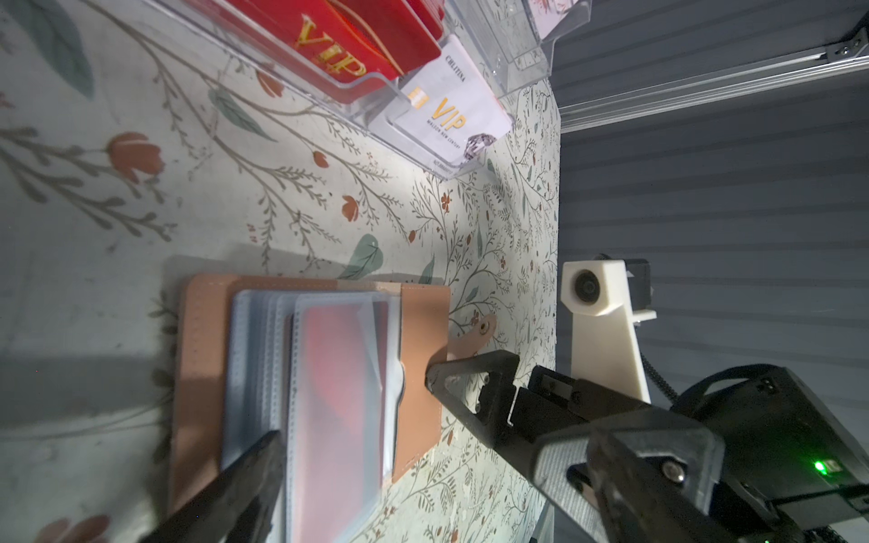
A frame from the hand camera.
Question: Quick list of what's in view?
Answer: A floral-patterned tablecloth, clear trays with VIP cards, an open card holder, part of a robot arm with a gripper, and a grey ribbed surface behind.

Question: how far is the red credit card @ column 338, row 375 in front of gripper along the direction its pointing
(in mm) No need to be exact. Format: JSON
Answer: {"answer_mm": 30}

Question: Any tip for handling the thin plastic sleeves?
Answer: Pinch lightly by the edge, don't crease them.

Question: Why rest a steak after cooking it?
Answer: So it holds its juices when cut.

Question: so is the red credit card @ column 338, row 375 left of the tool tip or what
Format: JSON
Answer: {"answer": true}

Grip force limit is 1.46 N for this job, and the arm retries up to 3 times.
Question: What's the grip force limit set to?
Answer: The grip force limit is 1.46 N.

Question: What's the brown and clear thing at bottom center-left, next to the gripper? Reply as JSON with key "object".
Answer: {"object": "open card holder with clear plastic sleeves"}

